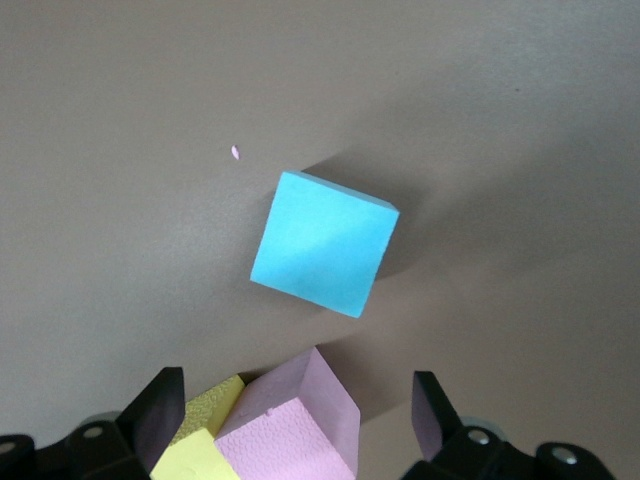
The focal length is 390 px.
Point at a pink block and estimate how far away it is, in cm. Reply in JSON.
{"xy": [292, 427], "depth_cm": 21.3}
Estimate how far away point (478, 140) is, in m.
0.23
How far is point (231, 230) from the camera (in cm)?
26.0
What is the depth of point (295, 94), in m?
0.24
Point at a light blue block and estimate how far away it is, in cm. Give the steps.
Location: (327, 230)
Endpoints: (267, 223), (379, 262)
Apparent size = sqrt((379 - 267)**2 + (262 - 223)**2) = 119 px
Actual size ~ 5.9 cm
Distance from the camera = focal length * actual size / apparent size = 390 * 5.9 / 119 = 19.3 cm
